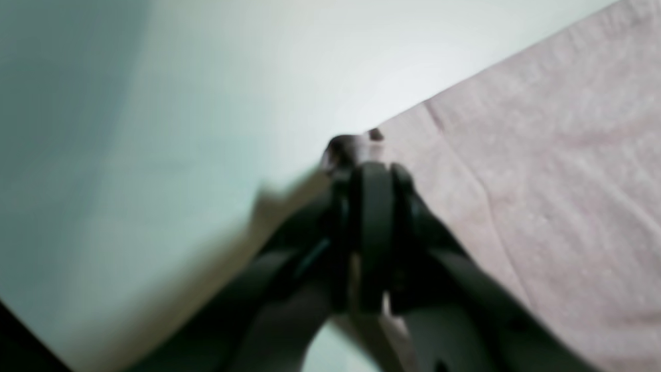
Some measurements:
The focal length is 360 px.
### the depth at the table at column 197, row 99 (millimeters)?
approximately 145 millimeters

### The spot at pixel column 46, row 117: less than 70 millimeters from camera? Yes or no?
no

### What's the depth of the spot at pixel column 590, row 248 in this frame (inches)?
approximately 6.6 inches

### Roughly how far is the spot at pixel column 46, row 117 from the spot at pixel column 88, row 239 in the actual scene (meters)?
approximately 0.043 meters

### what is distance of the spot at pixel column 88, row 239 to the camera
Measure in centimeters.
approximately 13.0 centimeters

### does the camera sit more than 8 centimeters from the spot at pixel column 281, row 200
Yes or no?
yes

